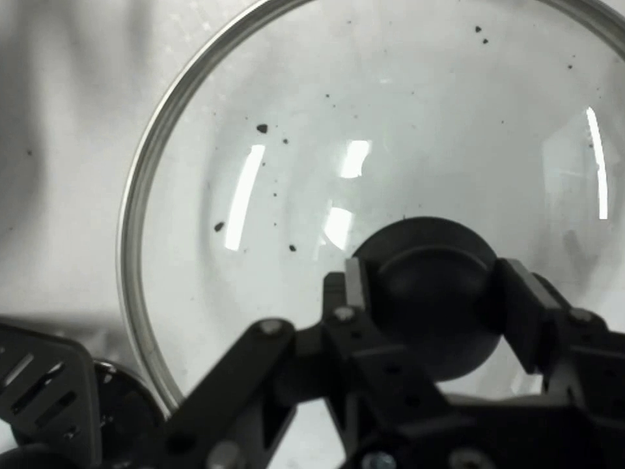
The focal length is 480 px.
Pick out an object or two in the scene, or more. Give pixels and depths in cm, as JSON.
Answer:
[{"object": "black knob", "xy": [431, 306], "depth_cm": 14.7}]

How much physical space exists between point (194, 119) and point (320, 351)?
187 mm

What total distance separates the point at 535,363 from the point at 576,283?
0.180 metres

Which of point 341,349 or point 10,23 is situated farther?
point 10,23

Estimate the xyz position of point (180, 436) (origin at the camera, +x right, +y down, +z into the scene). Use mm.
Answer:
(-23, 36, 86)

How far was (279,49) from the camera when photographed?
25.5 centimetres

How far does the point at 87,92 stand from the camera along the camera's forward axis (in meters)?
0.264

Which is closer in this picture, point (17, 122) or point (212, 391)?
point (212, 391)

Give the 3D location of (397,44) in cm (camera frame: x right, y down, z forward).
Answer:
(4.6, -10.2, 25.5)

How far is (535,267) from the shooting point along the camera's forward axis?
11.27 inches

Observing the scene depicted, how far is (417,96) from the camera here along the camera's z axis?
26.2 centimetres

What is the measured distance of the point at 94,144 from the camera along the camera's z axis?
272 millimetres

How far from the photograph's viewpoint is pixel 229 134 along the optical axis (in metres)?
0.269

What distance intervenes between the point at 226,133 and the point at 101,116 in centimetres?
6.7

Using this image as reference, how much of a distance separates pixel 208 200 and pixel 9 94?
0.379 ft

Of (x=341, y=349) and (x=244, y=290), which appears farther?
(x=244, y=290)

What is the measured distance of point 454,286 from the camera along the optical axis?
14.7cm

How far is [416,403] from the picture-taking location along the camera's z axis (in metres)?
0.086
